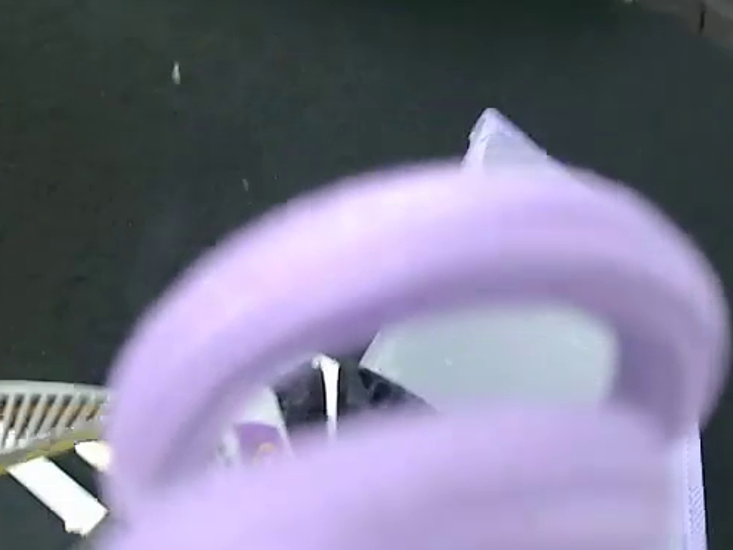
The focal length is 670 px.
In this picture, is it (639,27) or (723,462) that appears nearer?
(723,462)

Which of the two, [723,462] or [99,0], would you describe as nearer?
[723,462]

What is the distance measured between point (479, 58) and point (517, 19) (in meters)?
0.04

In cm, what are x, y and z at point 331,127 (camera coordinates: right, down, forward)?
(-1.8, -7.8, 35.7)

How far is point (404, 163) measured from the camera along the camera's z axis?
13.73 inches

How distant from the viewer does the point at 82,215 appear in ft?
1.09

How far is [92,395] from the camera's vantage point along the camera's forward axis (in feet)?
0.64

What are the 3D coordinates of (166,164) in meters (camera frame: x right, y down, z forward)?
(-0.102, -0.056, 0.345)

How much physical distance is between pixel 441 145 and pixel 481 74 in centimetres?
5.3

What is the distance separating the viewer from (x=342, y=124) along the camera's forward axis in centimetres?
35.8

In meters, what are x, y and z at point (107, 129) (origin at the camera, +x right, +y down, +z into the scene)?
(-0.135, -0.076, 0.353)

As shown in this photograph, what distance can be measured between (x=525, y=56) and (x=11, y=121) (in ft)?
0.92

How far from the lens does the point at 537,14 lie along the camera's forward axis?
0.39 metres

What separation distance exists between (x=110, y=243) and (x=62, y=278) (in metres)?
0.03

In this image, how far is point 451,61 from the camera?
378mm

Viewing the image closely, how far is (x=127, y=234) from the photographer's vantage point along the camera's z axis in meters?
0.33

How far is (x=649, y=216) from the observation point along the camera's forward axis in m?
0.34

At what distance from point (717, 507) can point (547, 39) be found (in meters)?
0.26

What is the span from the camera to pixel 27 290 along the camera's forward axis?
0.31 meters

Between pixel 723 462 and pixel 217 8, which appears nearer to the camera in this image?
pixel 723 462
